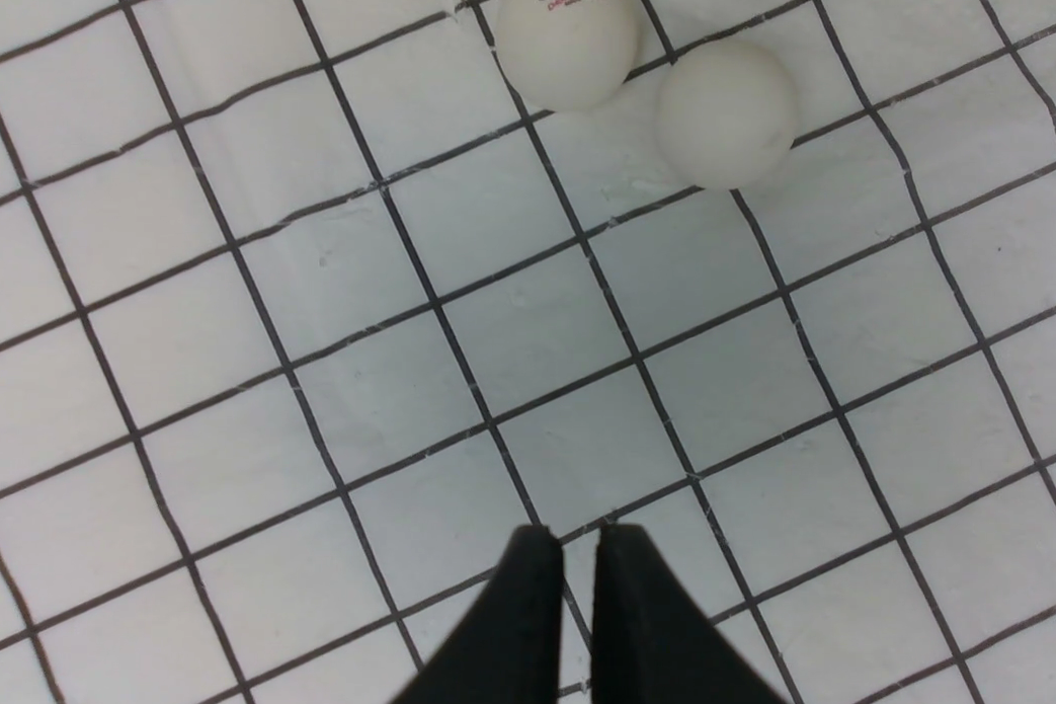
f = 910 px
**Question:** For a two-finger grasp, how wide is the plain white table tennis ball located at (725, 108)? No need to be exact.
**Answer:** 0.04 m.

